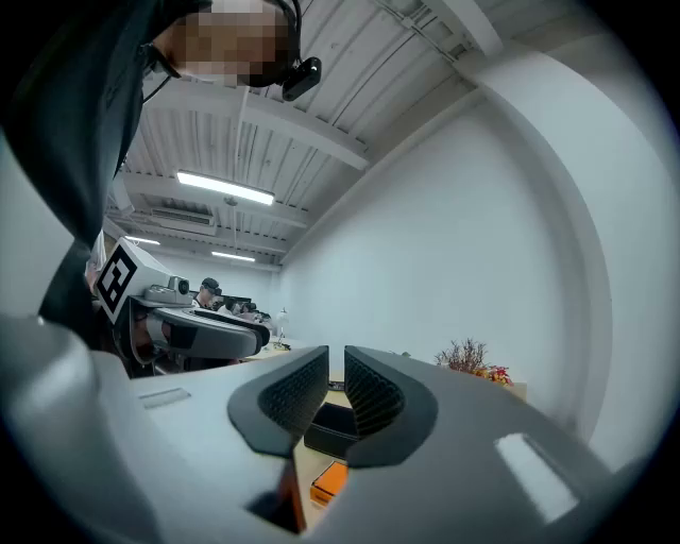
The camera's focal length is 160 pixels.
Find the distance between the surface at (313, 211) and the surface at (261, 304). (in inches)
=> roughly 126.5 inches
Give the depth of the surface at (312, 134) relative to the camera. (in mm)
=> The camera is 1233 millimeters from the surface at (312, 134).
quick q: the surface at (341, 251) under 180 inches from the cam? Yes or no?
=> yes
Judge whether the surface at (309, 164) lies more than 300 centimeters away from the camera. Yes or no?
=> no
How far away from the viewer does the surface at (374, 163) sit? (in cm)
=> Estimated at 144.0 centimeters.
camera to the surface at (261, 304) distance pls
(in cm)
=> Close to 435.2 centimeters.
